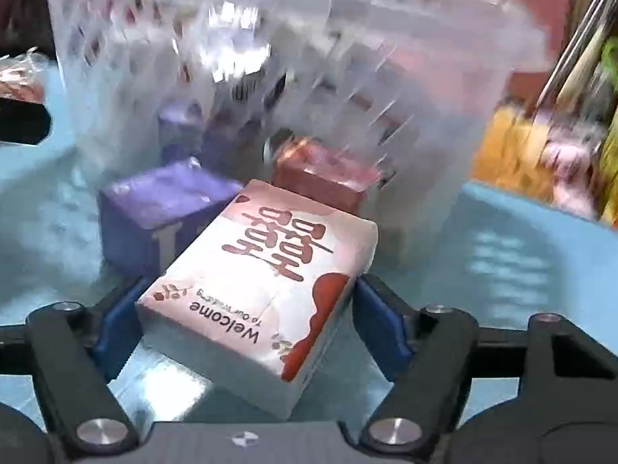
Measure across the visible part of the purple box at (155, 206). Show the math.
Actual size ~ 6.1 cm
Endpoints: (105, 259), (198, 163)
Size in the image = sqrt((198 - 105)**2 + (259 - 163)**2) = 134 px
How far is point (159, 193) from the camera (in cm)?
20.8
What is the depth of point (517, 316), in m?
0.207
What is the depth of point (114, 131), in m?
0.285
